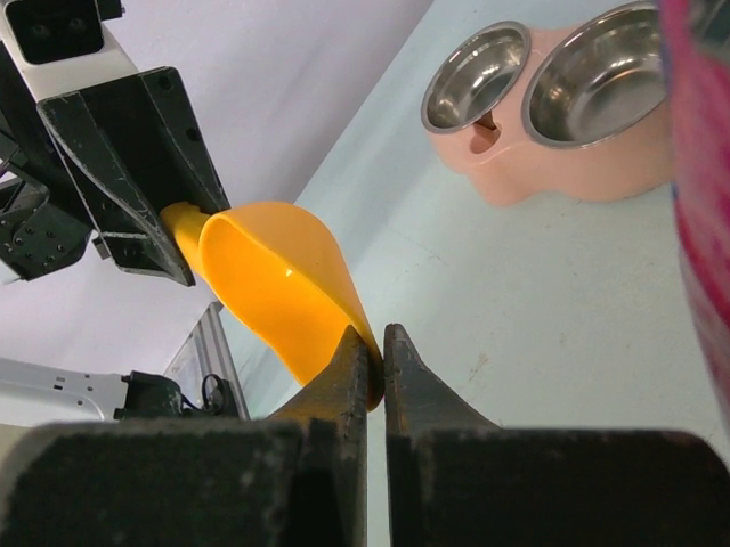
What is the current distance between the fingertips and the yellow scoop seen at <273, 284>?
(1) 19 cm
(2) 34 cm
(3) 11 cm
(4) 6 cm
4
